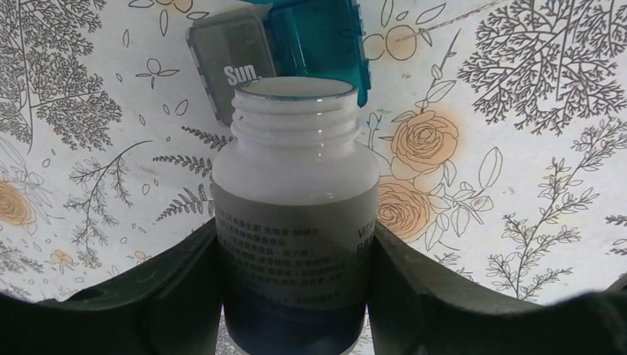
is the raised teal lid at pixel (314, 22) closer than 7.5 cm to the camera
[a] Yes
[b] No
-> b
Give me the range from the camera to the surface at (93, 173).
[a] 35.5 cm
[b] 20.3 cm
-> b
Judging from the image, how far is the pill box at pixel (278, 40) from the raised teal lid at pixel (314, 22) in cm?
-> 1.3 cm
In this picture, how far from the camera is the pill box at pixel (278, 40)?
[a] 6.3 cm
[b] 24.6 cm
[c] 12.4 cm
-> c
Q: distance between the surface at (189, 290) and the white bottle at pixel (296, 181)?
[a] 1.9 cm
[b] 3.7 cm
[c] 5.2 cm
[d] 2.6 cm
-> b
Is the surface at (12, 196) nearer the camera than the white bottle at pixel (296, 181) is?
[a] No
[b] Yes
-> a
Which one is closer up, the surface at (189, 290) or the surface at (596, 136)?
[a] the surface at (189, 290)
[b] the surface at (596, 136)
-> a
